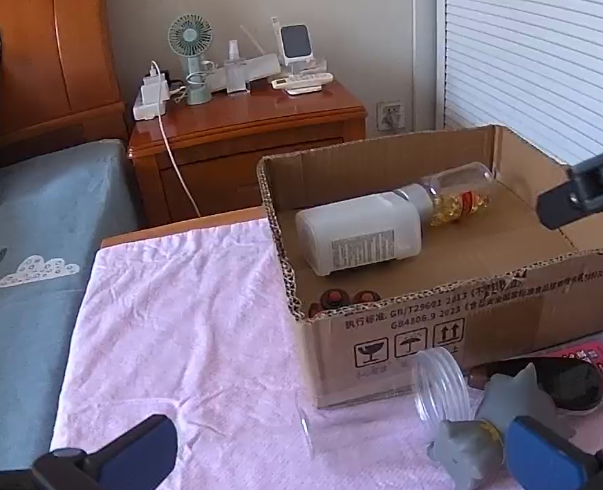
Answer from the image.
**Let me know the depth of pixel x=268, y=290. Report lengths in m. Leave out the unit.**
0.424

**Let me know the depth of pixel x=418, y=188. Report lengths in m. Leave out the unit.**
0.433

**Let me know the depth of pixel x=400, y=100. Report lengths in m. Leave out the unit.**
1.456

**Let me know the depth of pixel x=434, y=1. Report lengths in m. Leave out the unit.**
1.288

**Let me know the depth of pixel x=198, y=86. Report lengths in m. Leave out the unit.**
1.133

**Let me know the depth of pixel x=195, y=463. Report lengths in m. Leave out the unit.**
0.288

